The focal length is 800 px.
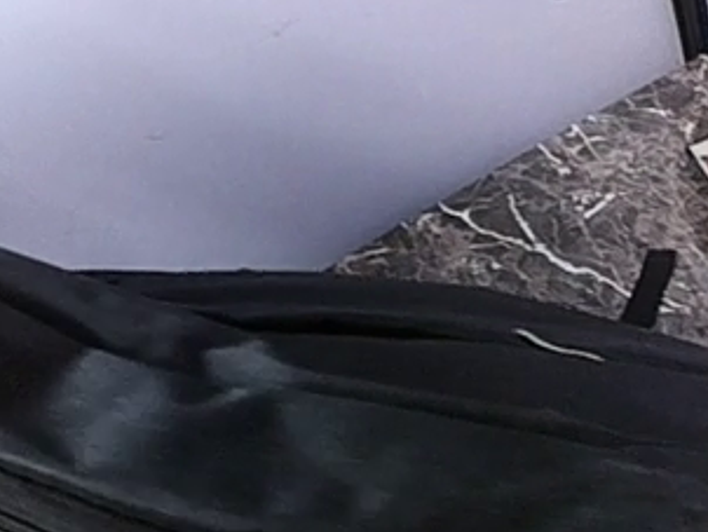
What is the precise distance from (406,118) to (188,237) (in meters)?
0.239

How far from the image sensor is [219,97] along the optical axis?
706mm

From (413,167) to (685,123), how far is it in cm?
27.3

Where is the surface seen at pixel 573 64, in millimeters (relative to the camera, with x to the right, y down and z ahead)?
(227, -217, 815)

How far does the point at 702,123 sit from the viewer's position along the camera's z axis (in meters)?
0.712

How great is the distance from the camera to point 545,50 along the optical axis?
2.621 feet

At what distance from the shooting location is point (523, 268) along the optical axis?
65.5 centimetres

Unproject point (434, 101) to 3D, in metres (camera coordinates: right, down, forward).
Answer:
(0.078, -0.162, 0.782)

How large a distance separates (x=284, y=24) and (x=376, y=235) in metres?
0.239

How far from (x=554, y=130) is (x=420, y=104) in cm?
16.4

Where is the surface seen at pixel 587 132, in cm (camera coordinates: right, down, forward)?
(22.9, -13.6, 77.1)

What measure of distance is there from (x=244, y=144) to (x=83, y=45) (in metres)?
0.175

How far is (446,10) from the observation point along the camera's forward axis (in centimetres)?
74.5

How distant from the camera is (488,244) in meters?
0.699

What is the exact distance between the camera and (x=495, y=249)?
0.688 metres

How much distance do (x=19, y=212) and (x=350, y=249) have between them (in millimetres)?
328

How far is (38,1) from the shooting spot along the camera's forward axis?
2.018 feet

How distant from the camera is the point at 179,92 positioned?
0.693 m
